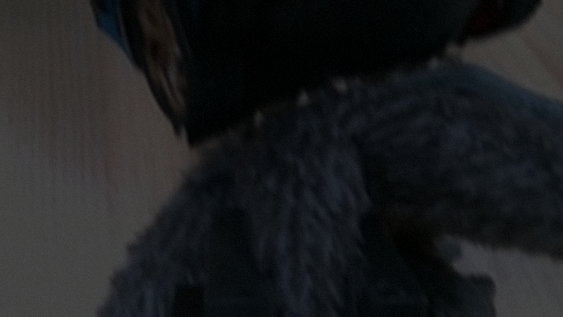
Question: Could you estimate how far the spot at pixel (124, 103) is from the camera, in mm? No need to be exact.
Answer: around 187 mm

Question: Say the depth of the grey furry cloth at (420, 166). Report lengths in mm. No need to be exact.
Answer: around 94 mm

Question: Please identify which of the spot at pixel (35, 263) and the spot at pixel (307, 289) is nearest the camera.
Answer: the spot at pixel (307, 289)

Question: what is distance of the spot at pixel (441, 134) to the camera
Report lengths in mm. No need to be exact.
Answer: around 93 mm

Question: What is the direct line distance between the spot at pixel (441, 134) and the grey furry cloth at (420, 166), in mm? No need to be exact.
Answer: around 6 mm

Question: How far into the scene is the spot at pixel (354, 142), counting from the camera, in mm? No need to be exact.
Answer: around 94 mm

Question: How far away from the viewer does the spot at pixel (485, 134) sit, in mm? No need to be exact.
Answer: around 93 mm

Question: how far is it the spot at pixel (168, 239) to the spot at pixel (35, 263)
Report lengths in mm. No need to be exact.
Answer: around 71 mm

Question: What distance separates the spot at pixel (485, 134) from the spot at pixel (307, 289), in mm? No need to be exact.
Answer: around 40 mm

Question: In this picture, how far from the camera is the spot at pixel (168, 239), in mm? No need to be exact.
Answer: around 96 mm

